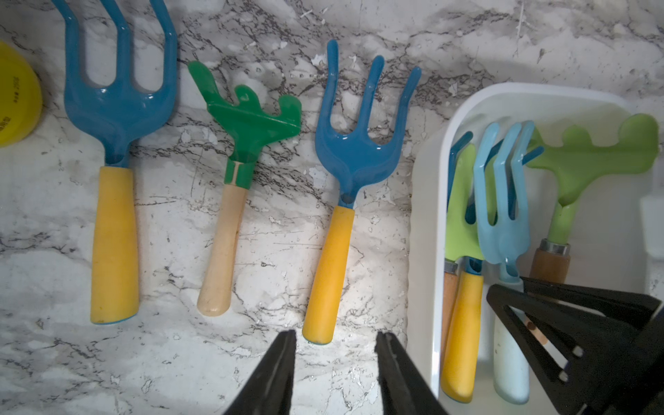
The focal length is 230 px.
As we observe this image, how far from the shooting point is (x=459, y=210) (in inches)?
7.47

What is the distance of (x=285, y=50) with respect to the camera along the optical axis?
18.8 centimetres

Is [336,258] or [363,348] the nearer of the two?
[336,258]

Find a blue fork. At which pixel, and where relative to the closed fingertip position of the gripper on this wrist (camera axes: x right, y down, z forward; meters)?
[353, 154], offset (0.016, -0.093, 0.094)

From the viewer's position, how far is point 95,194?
174 millimetres

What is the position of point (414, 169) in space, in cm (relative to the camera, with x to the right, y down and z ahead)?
(6.7, -3.2, 19.3)

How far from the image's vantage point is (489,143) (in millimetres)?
177

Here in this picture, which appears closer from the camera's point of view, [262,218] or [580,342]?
[580,342]

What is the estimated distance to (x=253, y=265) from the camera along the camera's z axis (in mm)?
193

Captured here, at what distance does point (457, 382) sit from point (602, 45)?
33.3cm

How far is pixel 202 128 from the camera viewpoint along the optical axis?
0.182 meters

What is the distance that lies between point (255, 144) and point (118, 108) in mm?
97

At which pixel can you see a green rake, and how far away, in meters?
(248,118), 0.175 meters

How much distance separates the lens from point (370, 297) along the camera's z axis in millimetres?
209

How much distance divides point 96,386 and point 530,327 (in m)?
0.331

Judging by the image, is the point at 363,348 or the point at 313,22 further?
the point at 363,348

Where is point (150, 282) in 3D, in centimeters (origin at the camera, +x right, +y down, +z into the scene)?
(-14.4, 5.3, 18.2)

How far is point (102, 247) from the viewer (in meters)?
0.159

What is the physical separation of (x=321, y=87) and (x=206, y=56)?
0.299 feet
